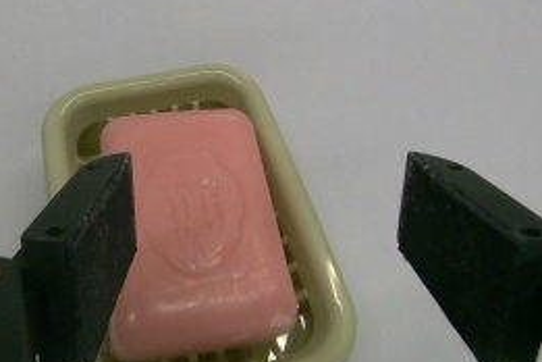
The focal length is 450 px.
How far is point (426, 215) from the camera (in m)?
0.089
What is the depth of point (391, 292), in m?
0.173
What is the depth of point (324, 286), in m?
0.141
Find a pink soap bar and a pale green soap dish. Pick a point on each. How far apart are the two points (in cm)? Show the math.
Pink soap bar: at (200, 229), depth ≈ 13.5 cm
Pale green soap dish: at (59, 121), depth ≈ 16.3 cm
Gap across the image ≈ 6.3 cm
Depth gap = 16.3 - 13.5 = 2.8 cm
Total distance = √(gap across the image² + depth gap²) = √(6.3² + 2.8²) = 6.9 cm
